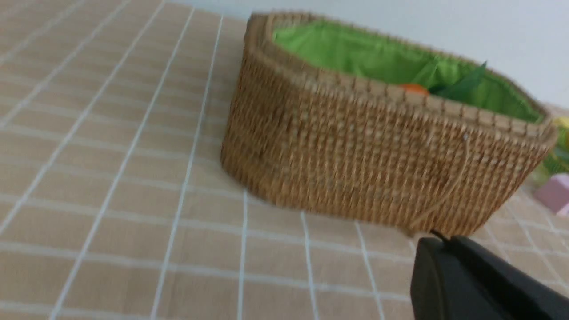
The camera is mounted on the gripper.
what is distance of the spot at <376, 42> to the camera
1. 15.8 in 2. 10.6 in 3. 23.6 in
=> 1. 15.8 in
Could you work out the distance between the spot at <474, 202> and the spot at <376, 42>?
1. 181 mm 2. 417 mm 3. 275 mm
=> 1. 181 mm
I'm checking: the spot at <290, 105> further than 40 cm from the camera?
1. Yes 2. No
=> 2. No
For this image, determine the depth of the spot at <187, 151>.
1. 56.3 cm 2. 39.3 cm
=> 2. 39.3 cm
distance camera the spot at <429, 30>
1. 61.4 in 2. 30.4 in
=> 2. 30.4 in
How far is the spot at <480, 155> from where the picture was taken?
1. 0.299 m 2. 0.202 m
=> 1. 0.299 m
